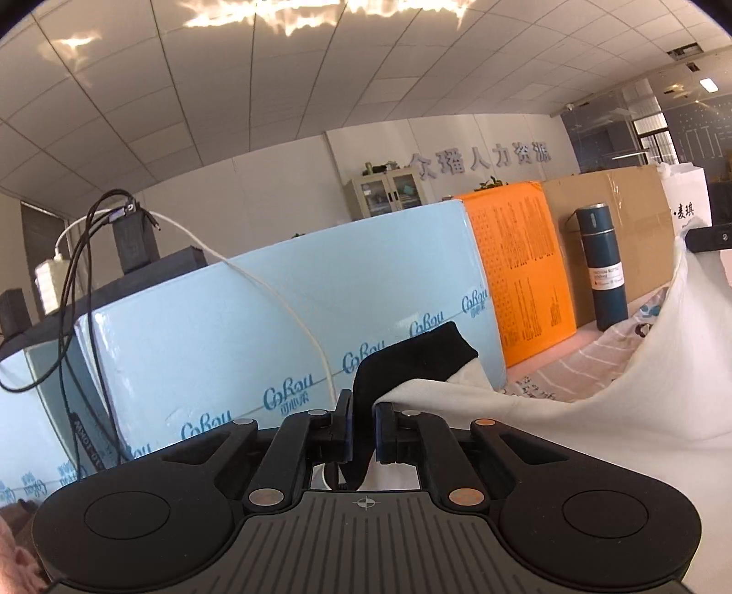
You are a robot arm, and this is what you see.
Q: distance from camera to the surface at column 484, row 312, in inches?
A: approximately 17.6 in
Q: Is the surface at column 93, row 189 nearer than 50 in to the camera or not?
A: no
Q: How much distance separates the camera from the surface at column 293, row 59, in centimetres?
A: approximately 211.0 cm
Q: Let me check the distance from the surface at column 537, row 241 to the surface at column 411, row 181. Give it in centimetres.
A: approximately 373.3 cm
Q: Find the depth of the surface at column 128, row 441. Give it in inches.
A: approximately 9.5 in
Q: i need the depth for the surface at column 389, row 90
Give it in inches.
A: approximately 126.0 in
